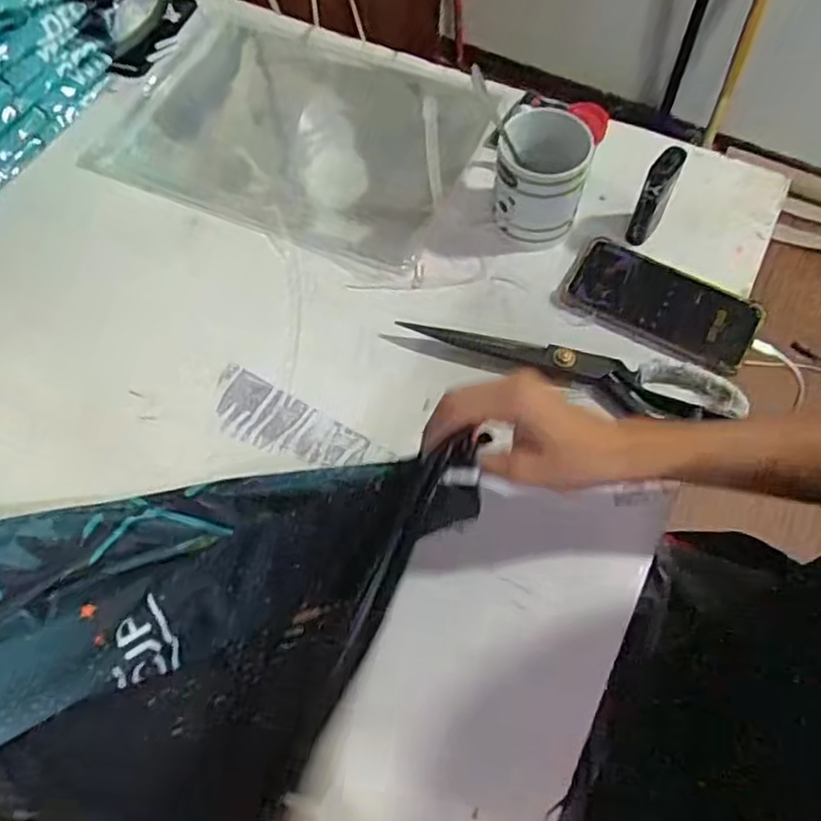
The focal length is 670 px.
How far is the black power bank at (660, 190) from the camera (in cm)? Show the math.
Edge pixels: (675, 145), (633, 246)
Actual size across the line of sight ~ 9.7 cm
Apparent size = sqrt((675 - 633)**2 + (246 - 145)**2) = 109 px
Depth = focal length * actual size / apparent size = 670 * 9.7 / 109 = 59.6 cm
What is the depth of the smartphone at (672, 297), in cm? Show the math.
Edge pixels: (571, 267), (751, 346)
Actual size across the line of sight ~ 17.6 cm
Apparent size = sqrt((751 - 571)**2 + (346 - 267)**2) = 197 px
Depth = focal length * actual size / apparent size = 670 * 17.6 / 197 = 59.9 cm
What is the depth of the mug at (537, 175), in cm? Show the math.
Edge pixels: (543, 107), (543, 244)
Actual size across the line of sight ~ 12.4 cm
Apparent size = 244 - 107 = 137 px
Depth = focal length * actual size / apparent size = 670 * 12.4 / 137 = 60.6 cm
